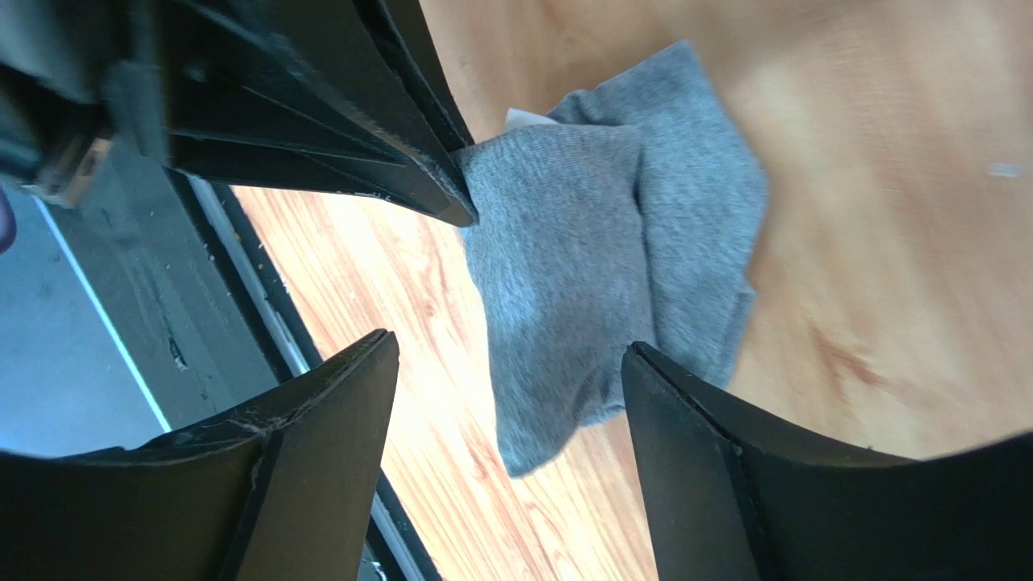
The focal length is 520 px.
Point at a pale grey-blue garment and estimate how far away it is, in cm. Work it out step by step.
Pixel: (618, 194)
Opposite edges: (485, 310), (766, 185)
Size in the image = √((766 - 485)² + (310 - 185)²) = 308 px
True size ≈ 8.4 cm
Distance = focal length × true size / size in the image = 520 × 8.4 / 308 = 14.2 cm
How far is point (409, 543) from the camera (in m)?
0.267
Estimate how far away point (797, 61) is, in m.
0.134
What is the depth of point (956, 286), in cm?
13.2
